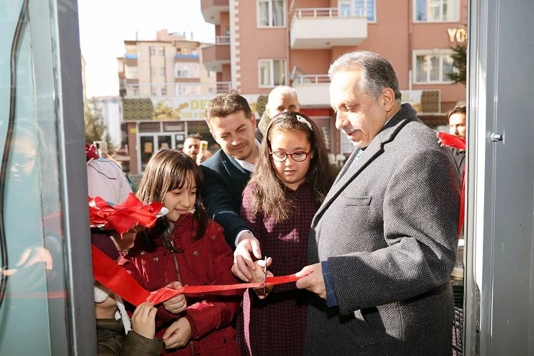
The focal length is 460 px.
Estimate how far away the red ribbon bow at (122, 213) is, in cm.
169.4
